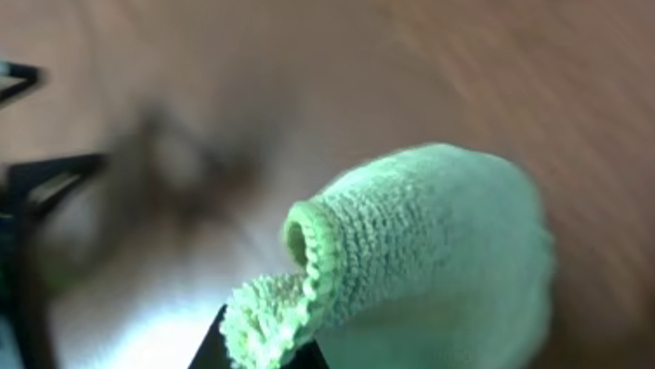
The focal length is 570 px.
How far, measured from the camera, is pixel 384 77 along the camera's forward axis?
0.457 meters

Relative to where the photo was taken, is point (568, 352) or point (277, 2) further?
point (277, 2)

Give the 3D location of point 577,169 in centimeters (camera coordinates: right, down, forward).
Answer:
(17.0, -1.1, 41.5)

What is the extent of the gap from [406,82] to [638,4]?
178 millimetres

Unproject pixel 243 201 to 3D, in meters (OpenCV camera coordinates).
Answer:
(-0.068, 0.013, 0.448)

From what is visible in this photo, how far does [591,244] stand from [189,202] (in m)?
0.292

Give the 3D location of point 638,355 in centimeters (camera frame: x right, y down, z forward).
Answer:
(18.7, 10.3, 37.9)

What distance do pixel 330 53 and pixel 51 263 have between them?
11.64 inches

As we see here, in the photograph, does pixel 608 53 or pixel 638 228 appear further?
pixel 608 53

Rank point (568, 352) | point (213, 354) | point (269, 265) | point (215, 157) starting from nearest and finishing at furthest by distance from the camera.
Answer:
point (213, 354), point (568, 352), point (269, 265), point (215, 157)

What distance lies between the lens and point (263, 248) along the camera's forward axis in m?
0.434

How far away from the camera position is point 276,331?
7.8 centimetres

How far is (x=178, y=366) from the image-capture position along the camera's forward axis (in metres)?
0.420

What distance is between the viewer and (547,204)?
411 mm

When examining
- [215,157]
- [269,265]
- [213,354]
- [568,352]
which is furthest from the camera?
[215,157]

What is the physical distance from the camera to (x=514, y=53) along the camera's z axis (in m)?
0.446

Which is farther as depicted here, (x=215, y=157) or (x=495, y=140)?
(x=215, y=157)

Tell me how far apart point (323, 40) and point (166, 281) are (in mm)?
236

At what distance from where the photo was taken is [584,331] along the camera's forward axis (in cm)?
38.7

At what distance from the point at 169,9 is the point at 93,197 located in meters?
0.190

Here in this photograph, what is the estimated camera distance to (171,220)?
453mm

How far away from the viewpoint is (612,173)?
410 mm

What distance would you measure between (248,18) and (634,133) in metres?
0.313
